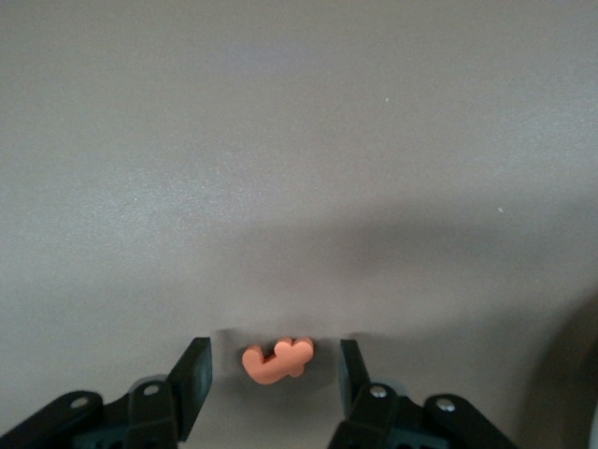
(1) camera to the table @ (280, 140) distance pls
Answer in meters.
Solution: 0.165
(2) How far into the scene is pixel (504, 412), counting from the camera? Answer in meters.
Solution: 0.160
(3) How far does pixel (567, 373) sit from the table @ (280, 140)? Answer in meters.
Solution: 0.164
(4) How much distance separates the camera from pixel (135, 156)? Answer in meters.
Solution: 0.169
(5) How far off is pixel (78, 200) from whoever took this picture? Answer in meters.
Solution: 0.170
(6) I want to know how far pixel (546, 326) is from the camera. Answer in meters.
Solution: 0.158
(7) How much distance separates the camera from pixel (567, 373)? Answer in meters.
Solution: 0.157
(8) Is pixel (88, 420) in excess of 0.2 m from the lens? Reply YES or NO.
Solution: NO
